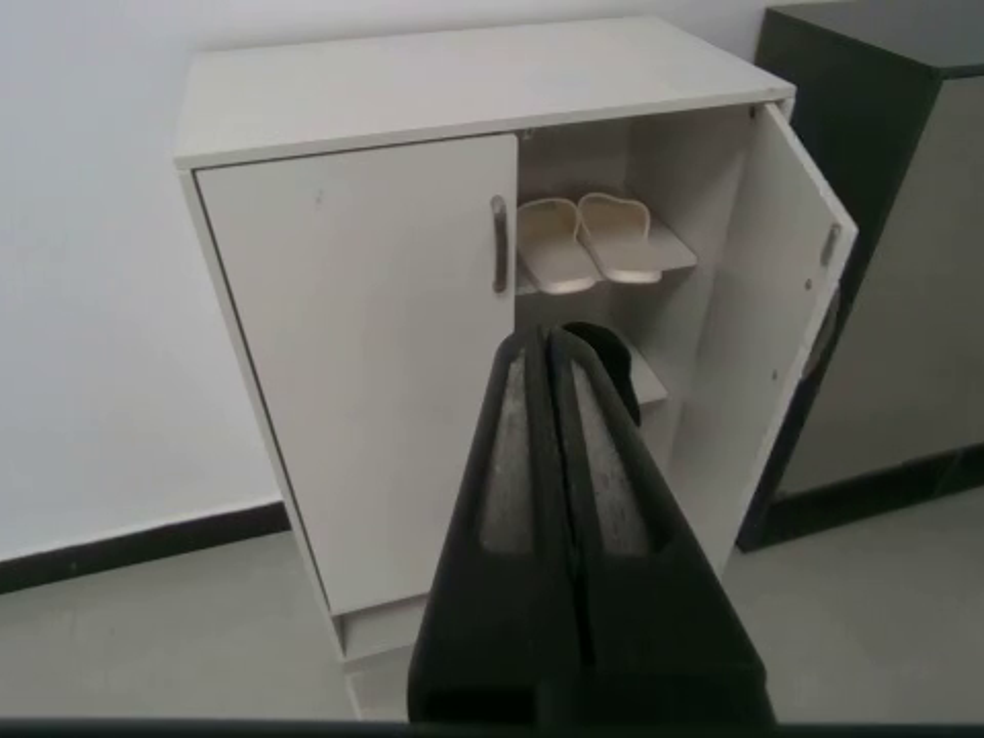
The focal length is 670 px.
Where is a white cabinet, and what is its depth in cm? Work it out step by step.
Pixel: (452, 93)
Edge pixels: (241, 365), (844, 215)
Apparent size = sqrt((844 - 241)^2 + (365 - 215)^2) = 621 px
True size: about 60.5 cm
Depth = focal length * true size / apparent size = 670 * 60.5 / 621 = 65.3 cm
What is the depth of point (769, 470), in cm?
109.2
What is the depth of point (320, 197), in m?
0.583
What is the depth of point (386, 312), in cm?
68.0
